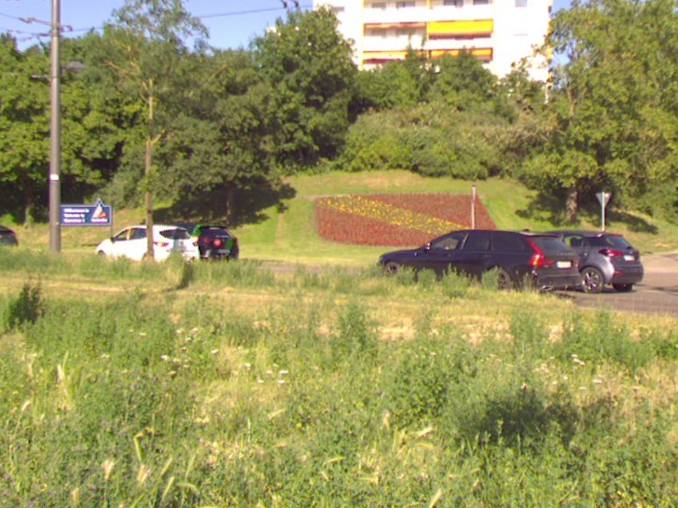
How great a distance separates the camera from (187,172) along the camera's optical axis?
141 ft

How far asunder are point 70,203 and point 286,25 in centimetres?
1683

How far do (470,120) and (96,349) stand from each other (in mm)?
50255

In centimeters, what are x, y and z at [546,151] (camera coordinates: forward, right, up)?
(5212, 1172, 563)

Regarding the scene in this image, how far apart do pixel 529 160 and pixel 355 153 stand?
10.0 metres

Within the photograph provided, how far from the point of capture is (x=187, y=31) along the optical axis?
24.1m

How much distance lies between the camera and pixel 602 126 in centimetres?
4377

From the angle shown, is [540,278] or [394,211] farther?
[394,211]

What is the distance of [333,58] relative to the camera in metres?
51.6

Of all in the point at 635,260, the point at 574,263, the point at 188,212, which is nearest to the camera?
the point at 574,263

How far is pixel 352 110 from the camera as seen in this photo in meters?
62.3

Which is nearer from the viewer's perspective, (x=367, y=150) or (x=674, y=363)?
(x=674, y=363)

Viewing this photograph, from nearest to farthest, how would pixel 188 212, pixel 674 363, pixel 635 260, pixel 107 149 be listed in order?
pixel 674 363 → pixel 635 260 → pixel 188 212 → pixel 107 149

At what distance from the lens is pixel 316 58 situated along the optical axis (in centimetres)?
5199

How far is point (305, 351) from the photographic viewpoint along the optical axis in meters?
9.90

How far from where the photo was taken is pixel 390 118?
56.4 meters

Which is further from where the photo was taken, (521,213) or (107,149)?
(107,149)

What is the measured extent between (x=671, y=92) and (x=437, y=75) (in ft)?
62.9

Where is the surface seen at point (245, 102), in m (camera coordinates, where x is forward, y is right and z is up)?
(43.60, -4.35, 6.94)

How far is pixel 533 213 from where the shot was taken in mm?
48791

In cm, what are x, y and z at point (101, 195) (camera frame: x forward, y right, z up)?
(5570, -1411, 346)

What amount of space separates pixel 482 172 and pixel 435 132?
162 inches

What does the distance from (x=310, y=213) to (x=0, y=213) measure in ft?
77.8
